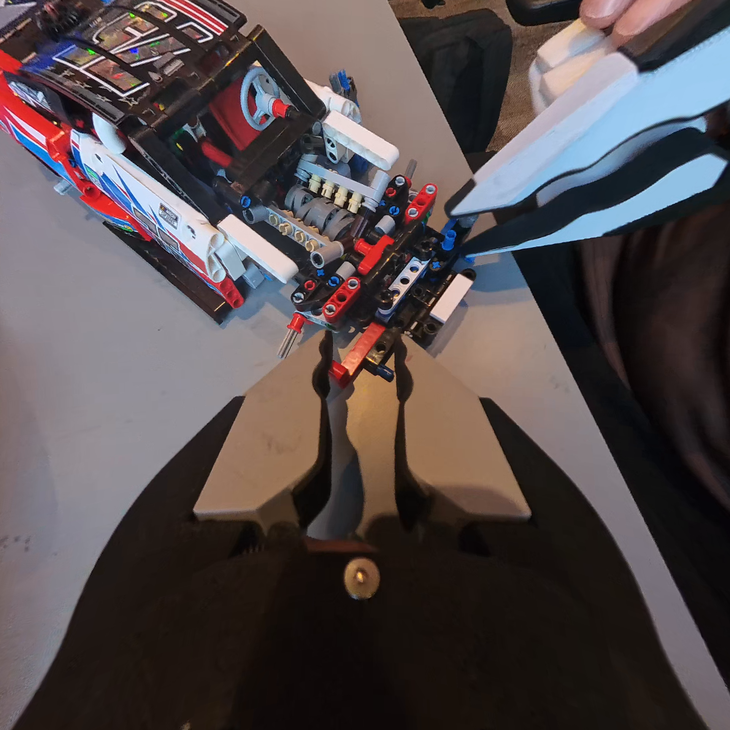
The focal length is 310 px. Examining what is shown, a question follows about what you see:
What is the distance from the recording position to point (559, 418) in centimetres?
14.7

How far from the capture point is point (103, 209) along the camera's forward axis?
15.9cm

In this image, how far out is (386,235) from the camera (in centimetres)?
14.9

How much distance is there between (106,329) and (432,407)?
0.603 ft

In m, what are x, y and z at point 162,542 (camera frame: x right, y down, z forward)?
(-0.038, 0.034, 0.058)

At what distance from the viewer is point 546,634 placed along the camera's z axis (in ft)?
0.145

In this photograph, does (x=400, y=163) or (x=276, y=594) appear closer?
(x=276, y=594)

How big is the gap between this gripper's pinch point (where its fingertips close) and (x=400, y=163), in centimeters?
12.1

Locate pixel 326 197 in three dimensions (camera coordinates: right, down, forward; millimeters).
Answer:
(-19, -82, 149)

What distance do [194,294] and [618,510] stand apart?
0.227m

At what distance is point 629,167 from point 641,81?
0.157 feet

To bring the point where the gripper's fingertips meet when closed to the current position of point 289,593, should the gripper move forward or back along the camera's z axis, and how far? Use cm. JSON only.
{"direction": "back", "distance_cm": 10.4}

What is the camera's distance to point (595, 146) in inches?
4.16

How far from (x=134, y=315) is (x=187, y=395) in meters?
0.059

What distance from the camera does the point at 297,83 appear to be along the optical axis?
13.7cm

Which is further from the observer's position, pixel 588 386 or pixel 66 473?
pixel 588 386

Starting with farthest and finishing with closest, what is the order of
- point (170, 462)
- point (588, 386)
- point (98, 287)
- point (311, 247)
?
point (588, 386) > point (98, 287) > point (311, 247) > point (170, 462)

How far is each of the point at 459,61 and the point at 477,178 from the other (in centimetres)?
70.8

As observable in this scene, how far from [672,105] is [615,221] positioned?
4.7cm

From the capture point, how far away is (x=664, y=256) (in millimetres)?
205

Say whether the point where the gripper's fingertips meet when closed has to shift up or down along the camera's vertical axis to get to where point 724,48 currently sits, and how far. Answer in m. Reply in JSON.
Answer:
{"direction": "up", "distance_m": 0.074}

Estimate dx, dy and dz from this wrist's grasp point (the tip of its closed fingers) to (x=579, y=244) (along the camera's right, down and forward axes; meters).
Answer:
(0.181, -0.086, 0.106)

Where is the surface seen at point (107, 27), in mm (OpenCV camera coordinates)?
(-109, -143, 130)

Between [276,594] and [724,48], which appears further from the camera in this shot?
[724,48]

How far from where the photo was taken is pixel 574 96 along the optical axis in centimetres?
9.9

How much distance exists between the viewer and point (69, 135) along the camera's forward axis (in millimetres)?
144

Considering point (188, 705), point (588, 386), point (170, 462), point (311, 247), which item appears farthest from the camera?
point (588, 386)
